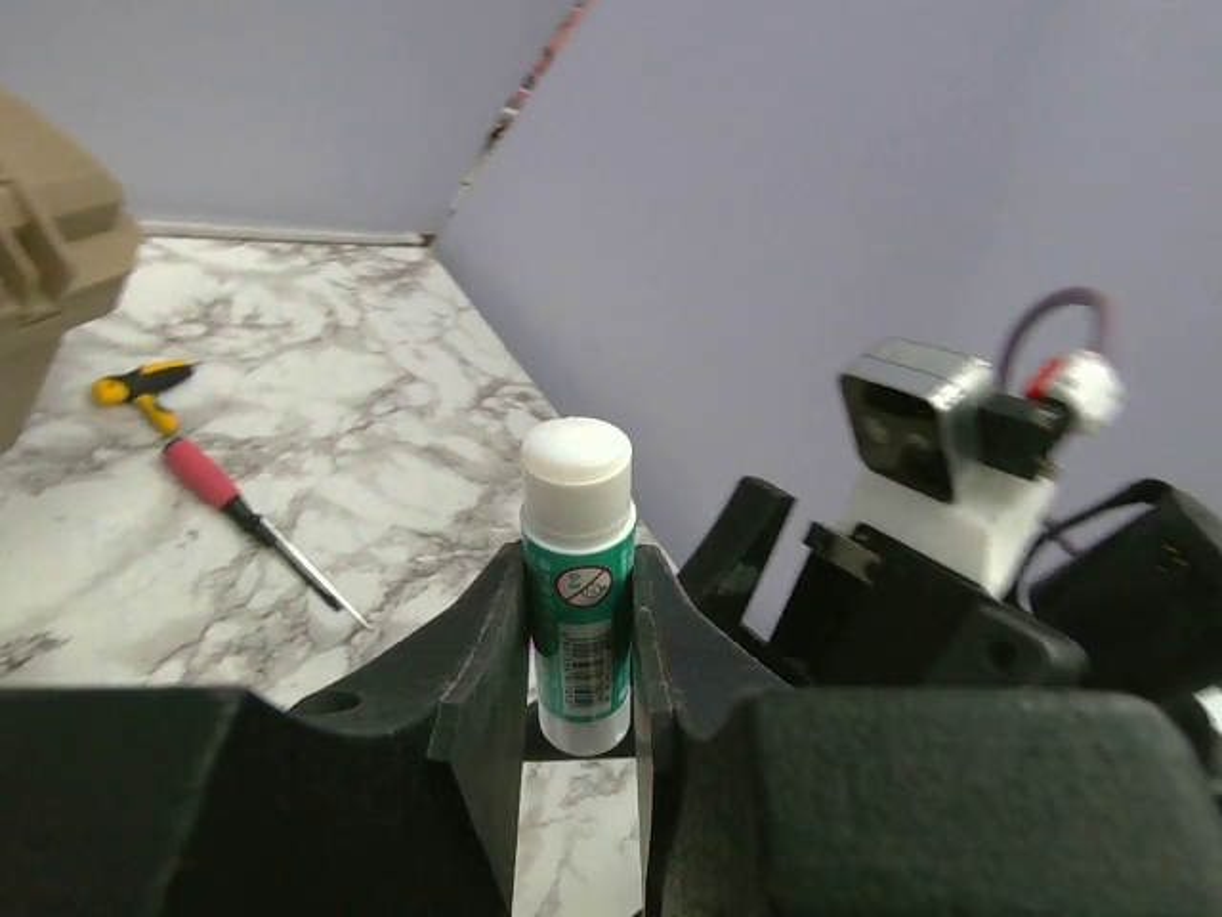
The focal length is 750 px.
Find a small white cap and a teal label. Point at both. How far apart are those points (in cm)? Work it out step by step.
Small white cap: at (575, 457), depth ~ 11.7 cm
Teal label: at (596, 616), depth ~ 10.4 cm
Offset in the image plane ~ 2.3 cm
Depth offset = 11.7 - 10.4 = 1.3 cm
Straight-line distance = sqrt(offset in the image plane**2 + depth offset**2) = sqrt(2.3**2 + 1.3**2) = 2.6 cm
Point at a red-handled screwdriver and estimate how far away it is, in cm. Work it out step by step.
Position in the image: (205, 478)
Edge pixels: (169, 443), (336, 611)
Apparent size = sqrt((336 - 169)**2 + (611 - 443)**2) = 237 px
Actual size ~ 16.3 cm
Distance from the camera = focal length * actual size / apparent size = 750 * 16.3 / 237 = 51.6 cm
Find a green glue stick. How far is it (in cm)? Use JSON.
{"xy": [579, 514], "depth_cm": 11.9}
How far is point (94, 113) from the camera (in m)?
0.561
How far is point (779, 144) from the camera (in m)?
0.735
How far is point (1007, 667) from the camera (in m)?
0.184
